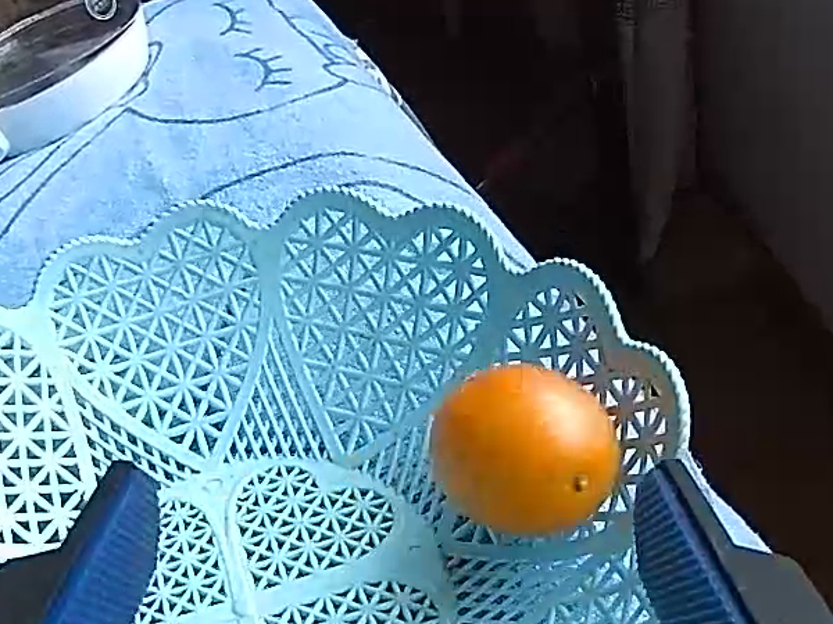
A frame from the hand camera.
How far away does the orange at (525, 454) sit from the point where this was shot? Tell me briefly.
Roughly 165 millimetres.
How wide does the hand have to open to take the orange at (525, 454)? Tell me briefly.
About 40 millimetres.
